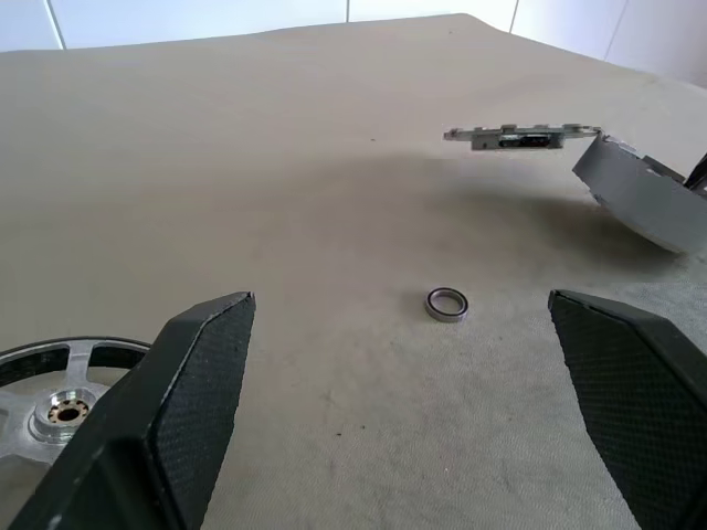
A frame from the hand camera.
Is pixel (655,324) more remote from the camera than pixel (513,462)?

No.

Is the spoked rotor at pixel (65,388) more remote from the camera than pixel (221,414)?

Yes.

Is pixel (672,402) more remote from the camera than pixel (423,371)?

No.

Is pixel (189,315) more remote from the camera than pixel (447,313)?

No.

